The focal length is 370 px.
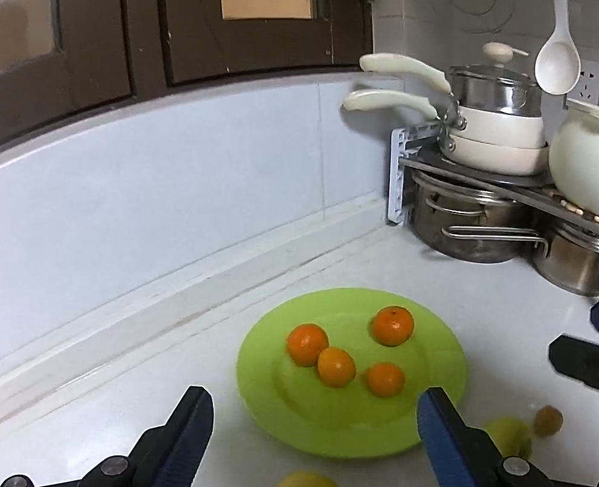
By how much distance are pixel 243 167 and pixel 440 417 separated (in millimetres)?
387

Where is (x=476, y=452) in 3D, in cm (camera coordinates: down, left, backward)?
(4.9, -4.3, -7.2)

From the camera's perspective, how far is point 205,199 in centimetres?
41.6

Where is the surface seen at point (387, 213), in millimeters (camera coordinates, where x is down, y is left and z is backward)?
(-53, -148, -616)

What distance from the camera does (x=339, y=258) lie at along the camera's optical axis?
0.536 meters

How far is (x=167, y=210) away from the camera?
1.279 feet

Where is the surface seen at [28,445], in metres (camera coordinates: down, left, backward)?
(0.192, 0.285, -0.265)

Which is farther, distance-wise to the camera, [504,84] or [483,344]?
[504,84]

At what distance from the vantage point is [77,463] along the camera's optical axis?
10.02 inches

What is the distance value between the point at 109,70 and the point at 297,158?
264mm

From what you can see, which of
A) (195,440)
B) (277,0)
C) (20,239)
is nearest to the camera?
(195,440)

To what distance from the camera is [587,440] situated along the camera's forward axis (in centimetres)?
23.0

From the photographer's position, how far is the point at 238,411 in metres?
0.311

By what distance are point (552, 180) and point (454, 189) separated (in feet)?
0.490

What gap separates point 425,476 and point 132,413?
27.6cm

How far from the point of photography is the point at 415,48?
1.755ft

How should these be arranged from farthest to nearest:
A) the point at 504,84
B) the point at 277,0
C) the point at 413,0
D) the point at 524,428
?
the point at 413,0 → the point at 277,0 → the point at 504,84 → the point at 524,428

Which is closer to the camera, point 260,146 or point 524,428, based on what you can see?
point 524,428

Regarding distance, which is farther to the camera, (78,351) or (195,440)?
(78,351)

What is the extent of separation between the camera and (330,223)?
1.775 ft

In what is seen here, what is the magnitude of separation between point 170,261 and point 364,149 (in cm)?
32.8

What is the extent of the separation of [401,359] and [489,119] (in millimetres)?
336

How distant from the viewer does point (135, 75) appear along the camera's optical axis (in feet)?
1.218
